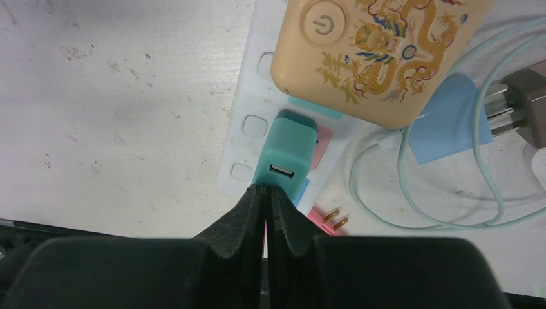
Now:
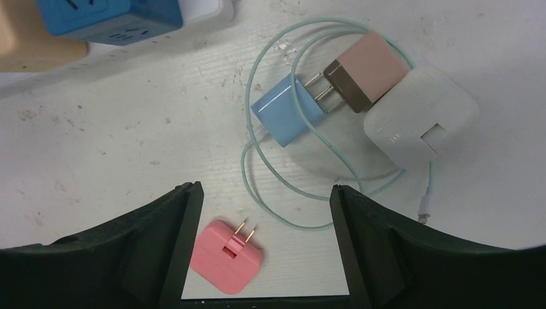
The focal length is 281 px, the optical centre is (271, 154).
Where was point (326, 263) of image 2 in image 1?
hidden
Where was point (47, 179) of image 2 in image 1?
[103, 133]
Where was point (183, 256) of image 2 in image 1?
on the gripper
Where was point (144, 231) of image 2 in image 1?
on the gripper
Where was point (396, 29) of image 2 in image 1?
out of view
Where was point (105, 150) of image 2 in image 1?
[179, 116]
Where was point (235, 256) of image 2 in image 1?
hidden
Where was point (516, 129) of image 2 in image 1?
out of view
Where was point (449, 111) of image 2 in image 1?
out of view
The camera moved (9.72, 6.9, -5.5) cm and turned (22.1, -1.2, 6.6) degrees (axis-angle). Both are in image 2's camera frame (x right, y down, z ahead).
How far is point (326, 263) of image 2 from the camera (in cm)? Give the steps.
Match in image 1: hidden, so can't triangulate
Depth: about 26.4 cm
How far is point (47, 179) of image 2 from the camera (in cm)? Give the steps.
Match in image 1: (103, 133)
Lens distortion: small
Corrected for the turn = (103, 133) rotated by (-22.1, 1.2, -6.6) degrees = (106, 264)
Shift in y = 264 - 179 = 85 px
Pixels from centre = 264 - 154 = 110 px
Depth = (focal length * move down - pixels from centre * move ahead) / shift = (281 * 6.9 - 110 * (-5.5)) / 85 = (1938.9 - (-605)) / 85 = 2543.9 / 85 = 29.9 cm
